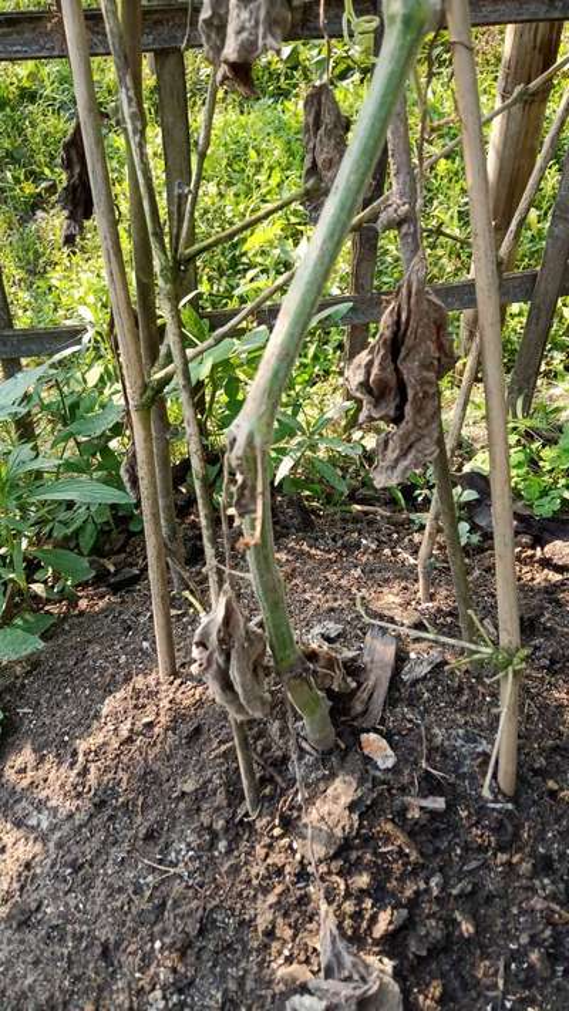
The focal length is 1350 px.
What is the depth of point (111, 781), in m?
1.083
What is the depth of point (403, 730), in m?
1.051
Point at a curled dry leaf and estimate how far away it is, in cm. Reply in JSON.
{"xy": [404, 377], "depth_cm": 85.0}
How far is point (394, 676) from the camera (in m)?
1.087
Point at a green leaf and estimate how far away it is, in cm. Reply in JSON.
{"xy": [81, 492], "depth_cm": 119.9}
